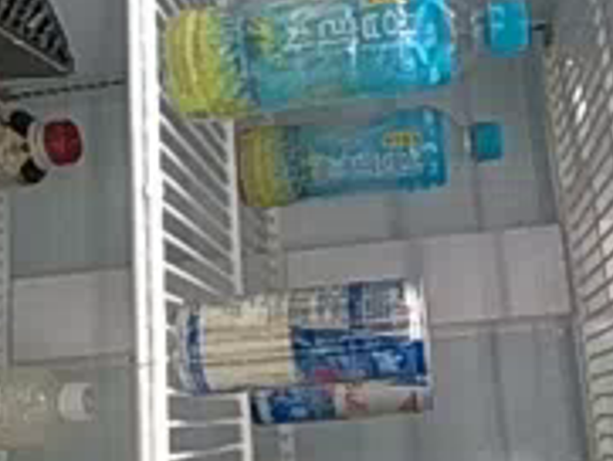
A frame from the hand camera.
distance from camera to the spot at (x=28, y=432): 0.559 m.
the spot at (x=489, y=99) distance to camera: 0.734 m.
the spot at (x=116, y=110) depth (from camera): 0.776 m.
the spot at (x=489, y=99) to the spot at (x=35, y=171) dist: 0.430 m.
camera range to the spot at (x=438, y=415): 0.668 m.
